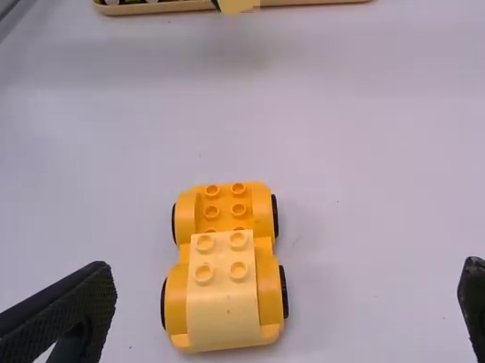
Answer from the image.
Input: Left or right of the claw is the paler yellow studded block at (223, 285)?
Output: Left.
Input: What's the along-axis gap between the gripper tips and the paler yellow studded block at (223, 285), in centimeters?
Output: 5.1 centimeters.
